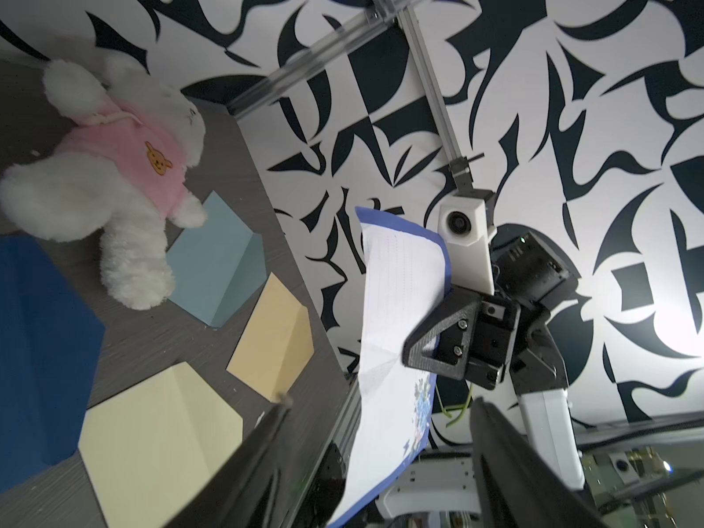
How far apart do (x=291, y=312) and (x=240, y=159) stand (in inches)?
13.71

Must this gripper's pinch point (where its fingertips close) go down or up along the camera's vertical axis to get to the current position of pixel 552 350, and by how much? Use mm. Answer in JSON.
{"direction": "down", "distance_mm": 39}

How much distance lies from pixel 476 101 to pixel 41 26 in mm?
672

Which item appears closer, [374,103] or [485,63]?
[485,63]

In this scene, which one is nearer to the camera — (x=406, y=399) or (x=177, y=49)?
(x=406, y=399)

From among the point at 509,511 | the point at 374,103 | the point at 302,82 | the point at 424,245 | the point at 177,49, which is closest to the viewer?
the point at 509,511

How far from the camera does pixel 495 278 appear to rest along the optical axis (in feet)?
0.970

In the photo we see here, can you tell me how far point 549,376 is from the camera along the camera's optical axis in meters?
0.294

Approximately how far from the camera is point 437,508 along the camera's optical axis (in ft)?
1.520

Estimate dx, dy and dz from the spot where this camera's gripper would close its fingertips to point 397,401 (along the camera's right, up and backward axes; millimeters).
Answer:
(22, -37, -98)

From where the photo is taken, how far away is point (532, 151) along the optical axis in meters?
0.574

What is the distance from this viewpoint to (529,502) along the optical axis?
6.1 centimetres

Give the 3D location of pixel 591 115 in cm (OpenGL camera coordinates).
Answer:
(46.6, 27.0, -52.5)

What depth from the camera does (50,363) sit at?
1.101ft

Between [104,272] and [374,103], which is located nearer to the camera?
[104,272]

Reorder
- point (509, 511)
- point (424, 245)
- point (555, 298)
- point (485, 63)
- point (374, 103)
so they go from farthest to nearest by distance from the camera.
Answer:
point (374, 103)
point (485, 63)
point (555, 298)
point (424, 245)
point (509, 511)

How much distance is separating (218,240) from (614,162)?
77.6cm

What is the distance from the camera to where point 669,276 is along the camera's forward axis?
545 millimetres

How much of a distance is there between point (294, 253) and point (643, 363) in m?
0.864

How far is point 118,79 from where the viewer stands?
407mm

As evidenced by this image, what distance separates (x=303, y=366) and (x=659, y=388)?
0.795m

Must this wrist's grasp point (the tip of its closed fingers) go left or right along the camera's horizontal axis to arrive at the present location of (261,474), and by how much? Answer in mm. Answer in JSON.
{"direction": "left", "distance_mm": 32}

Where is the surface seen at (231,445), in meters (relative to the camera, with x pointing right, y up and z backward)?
(-0.181, -0.259, -0.478)

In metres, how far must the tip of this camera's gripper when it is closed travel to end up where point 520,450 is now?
0.042

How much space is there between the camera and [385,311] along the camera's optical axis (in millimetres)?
176

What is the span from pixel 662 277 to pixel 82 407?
0.947 metres

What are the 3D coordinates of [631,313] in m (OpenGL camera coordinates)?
(0.603, -0.100, -0.586)
